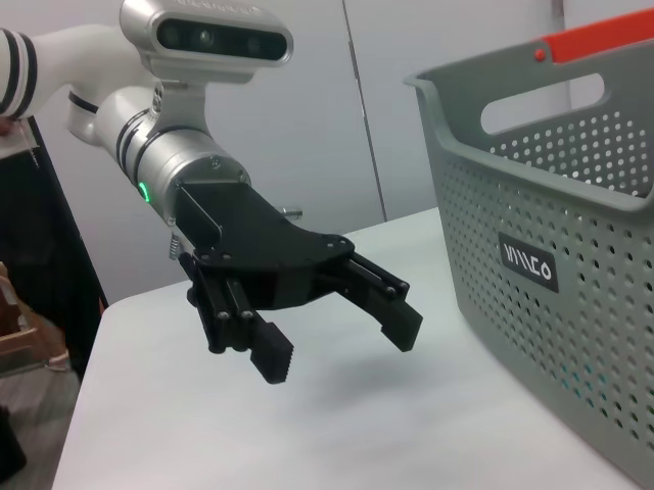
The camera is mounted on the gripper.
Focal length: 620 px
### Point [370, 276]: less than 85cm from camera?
yep

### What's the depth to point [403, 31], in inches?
approximately 31.0in

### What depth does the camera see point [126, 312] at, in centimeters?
approximately 68.1cm

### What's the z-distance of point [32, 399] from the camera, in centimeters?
approximately 205.9cm

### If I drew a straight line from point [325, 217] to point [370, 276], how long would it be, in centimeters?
approximately 53.7cm

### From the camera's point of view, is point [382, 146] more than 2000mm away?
nope

